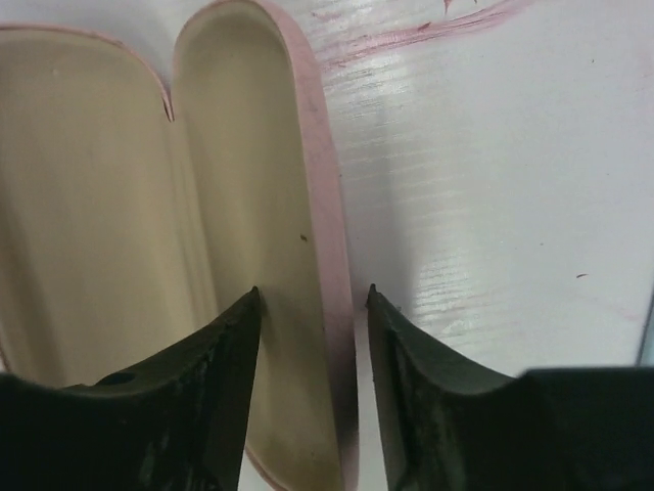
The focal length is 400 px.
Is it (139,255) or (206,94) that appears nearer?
(206,94)

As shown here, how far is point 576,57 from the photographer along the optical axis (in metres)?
0.127

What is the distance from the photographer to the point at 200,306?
15.1cm

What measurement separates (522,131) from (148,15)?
131 millimetres

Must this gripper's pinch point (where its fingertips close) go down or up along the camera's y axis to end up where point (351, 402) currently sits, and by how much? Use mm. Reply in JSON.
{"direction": "down", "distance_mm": 26}

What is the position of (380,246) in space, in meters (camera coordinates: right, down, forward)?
(0.019, -0.001, 0.147)

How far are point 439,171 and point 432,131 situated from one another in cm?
1.4

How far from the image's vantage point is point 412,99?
134 millimetres

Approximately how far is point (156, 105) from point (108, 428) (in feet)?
0.361

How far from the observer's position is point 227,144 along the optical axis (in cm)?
12.9

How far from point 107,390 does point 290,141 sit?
0.259ft

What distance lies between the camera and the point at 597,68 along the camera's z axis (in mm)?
127

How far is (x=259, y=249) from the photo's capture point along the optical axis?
139 mm

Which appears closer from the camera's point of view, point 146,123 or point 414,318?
point 146,123

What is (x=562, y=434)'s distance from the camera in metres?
0.032

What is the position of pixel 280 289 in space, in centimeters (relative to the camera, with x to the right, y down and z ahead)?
(-1.7, 1.5, 13.9)

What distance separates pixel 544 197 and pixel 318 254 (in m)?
0.087

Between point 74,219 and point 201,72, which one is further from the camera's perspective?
point 74,219

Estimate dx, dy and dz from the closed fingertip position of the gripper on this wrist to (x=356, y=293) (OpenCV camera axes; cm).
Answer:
(1.6, -0.3, 0.3)

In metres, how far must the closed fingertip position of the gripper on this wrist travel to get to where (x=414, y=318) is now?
0.039

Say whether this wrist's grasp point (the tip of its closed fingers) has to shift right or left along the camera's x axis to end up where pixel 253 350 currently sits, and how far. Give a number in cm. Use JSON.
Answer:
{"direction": "left", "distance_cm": 1.9}

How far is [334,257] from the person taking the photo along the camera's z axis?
0.351ft

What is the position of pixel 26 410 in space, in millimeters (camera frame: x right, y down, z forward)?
(-30, 16, 39)

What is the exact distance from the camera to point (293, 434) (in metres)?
0.148

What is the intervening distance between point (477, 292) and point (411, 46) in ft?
0.291
